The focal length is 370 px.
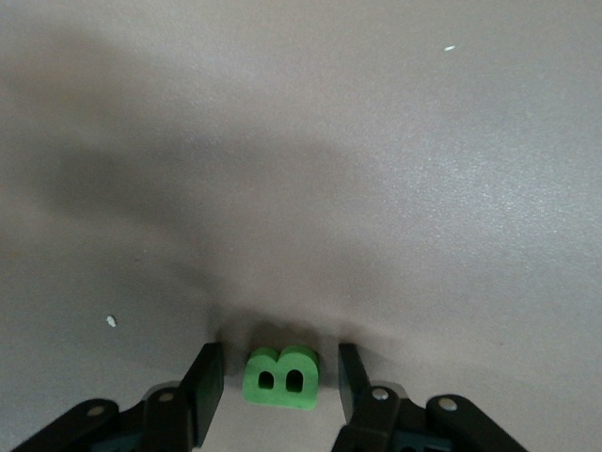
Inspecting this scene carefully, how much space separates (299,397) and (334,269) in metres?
0.054

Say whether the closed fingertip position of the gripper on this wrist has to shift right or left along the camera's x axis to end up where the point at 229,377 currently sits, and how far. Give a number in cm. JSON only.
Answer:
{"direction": "left", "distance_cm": 2.1}

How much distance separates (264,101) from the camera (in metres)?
0.141

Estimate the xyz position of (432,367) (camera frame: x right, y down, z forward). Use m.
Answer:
(0.054, 0.058, 0.151)

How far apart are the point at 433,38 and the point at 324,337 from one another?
124mm

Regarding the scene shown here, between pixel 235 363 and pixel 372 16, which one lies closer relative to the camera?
pixel 372 16

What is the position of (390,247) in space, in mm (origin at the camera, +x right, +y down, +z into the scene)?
(35, 8, 145)

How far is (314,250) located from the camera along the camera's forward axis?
0.148 m

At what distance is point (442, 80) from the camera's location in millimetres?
136

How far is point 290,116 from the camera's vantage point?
0.463 ft

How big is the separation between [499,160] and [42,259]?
0.192 metres

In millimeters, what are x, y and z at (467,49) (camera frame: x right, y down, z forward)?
(61, -66, 134)

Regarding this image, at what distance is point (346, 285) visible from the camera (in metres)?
0.149

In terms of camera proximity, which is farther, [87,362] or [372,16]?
[87,362]

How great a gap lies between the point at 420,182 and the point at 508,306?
62 mm

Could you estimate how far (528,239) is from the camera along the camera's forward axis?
0.141 metres

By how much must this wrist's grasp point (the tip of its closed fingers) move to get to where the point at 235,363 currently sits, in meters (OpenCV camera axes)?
(-0.018, -0.001, -0.007)

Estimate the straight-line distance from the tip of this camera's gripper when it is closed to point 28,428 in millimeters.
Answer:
121

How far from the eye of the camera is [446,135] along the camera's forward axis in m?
0.138

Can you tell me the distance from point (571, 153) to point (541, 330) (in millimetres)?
71

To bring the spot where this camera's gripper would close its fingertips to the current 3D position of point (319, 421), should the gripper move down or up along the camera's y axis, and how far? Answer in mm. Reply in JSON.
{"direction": "down", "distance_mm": 25}

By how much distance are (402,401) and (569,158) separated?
0.109 metres

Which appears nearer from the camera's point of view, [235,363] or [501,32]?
[501,32]

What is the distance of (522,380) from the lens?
149 millimetres

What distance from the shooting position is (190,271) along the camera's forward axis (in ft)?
0.499
